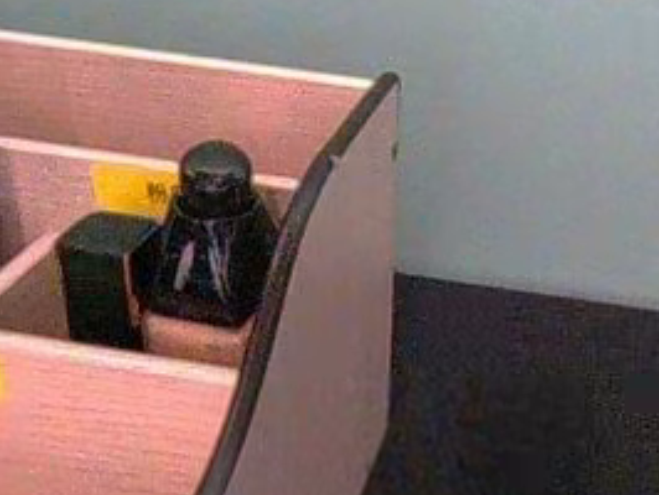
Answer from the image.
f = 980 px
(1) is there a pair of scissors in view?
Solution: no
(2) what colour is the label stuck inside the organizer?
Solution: yellow
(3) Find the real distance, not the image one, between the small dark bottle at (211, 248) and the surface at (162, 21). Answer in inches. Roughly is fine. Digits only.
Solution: 10
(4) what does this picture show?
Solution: a pinkish wooden organizer with dark edging holding a couple of black-topped containers, next to a dark surface and a grey-blue background.
